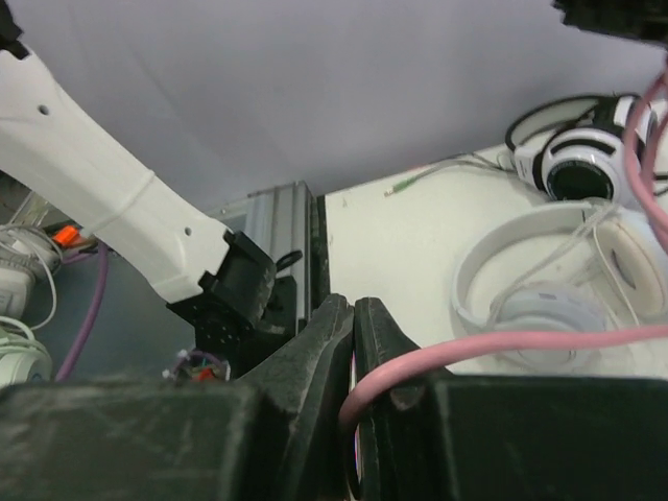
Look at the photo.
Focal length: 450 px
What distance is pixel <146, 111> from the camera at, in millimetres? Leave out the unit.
604
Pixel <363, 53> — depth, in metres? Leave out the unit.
0.553
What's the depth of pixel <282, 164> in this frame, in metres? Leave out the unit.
0.667
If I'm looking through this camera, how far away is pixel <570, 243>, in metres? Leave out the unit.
0.459
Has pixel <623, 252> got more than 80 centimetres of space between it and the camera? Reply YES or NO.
NO
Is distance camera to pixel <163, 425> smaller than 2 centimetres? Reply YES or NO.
NO
